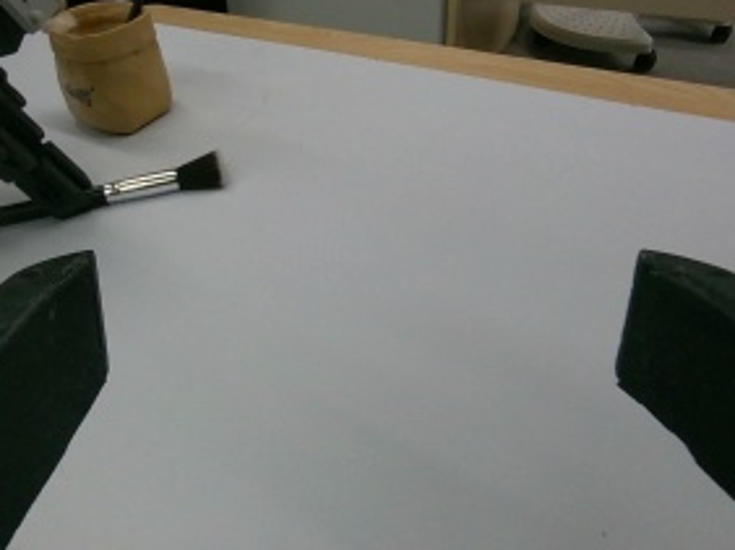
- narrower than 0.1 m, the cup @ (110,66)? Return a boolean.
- True
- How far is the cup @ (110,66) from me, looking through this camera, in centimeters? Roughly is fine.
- 39 cm from the camera.
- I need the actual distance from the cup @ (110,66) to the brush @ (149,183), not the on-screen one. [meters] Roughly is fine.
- Around 0.10 m.
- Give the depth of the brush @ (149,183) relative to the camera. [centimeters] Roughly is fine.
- It's roughly 35 cm from the lens.
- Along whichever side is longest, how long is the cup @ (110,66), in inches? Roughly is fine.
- Roughly 4 in.
